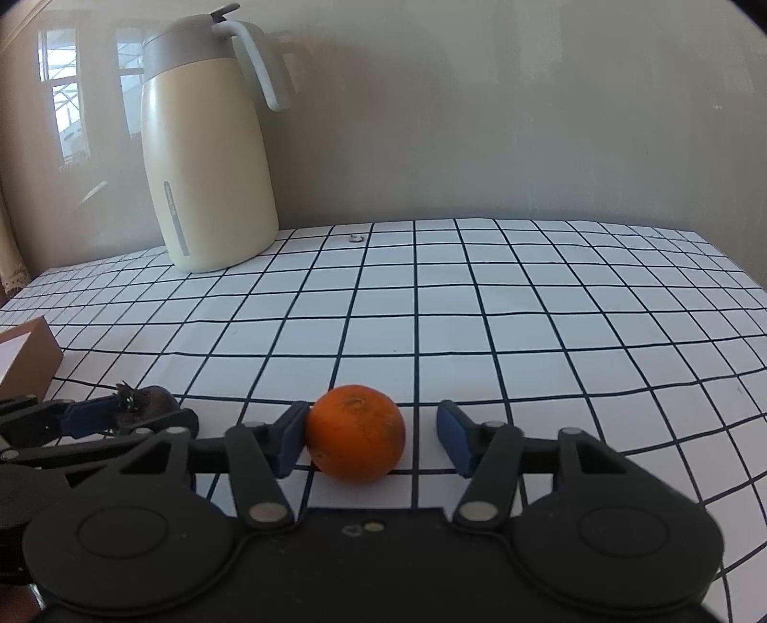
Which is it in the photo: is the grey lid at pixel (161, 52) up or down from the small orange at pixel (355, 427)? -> up
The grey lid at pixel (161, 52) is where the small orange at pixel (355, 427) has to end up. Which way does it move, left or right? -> left
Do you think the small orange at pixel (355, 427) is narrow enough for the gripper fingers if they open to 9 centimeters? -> Yep.
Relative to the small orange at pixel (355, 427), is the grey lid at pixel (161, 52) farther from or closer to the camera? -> farther
